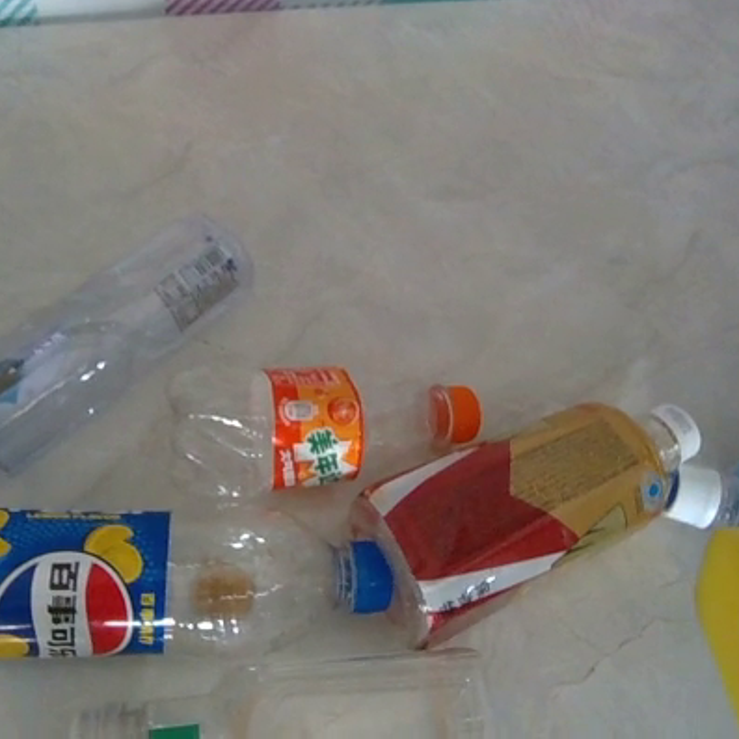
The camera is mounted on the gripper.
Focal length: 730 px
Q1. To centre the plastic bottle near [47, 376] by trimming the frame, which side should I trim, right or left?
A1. Right.

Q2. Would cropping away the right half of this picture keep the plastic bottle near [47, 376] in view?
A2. Yes.

